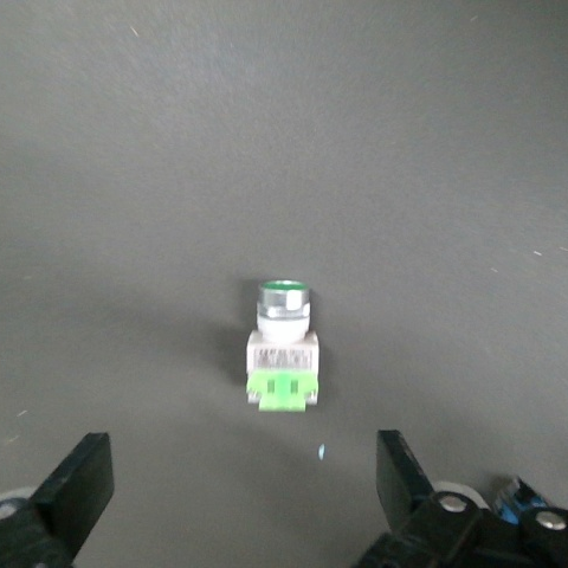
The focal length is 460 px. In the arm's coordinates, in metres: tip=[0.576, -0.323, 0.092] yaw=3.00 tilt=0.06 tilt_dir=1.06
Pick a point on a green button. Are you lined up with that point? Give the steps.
Green button: pixel (283, 348)
Spot straight below the gripper: (257, 389)
Error right in the picture ~ 0.014 m
Error up in the picture ~ 0.022 m
Picture right, in the arm's axes = (cos(yaw), sin(yaw)) = (cos(3.00), sin(3.00)) = (-0.990, 0.141)
Picture up, in the arm's axes = (-sin(yaw), cos(yaw)) = (-0.141, -0.990)
Move = error right * picture right + error up * picture up = 0.014 * (-0.990, 0.141) + 0.022 * (-0.141, -0.990) = (-0.017, -0.020) m
Target = tip + move = (0.576, -0.323) + (-0.017, -0.020) = (0.559, -0.343) m
Distance to move = sqrt((-0.017)**2 + (-0.020)**2) = 0.026 m
Lined up (within 0.02 m)? 0.026 >= 0.02, so no
